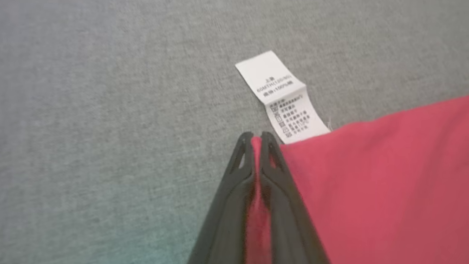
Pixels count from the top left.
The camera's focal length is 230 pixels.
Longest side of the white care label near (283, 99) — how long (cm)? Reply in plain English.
The overall length of the white care label near (283, 99) works out to 5.8 centimeters.
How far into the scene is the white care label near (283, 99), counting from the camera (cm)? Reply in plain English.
From the viewpoint of this photo, the white care label near (283, 99) is 13.0 centimeters away.
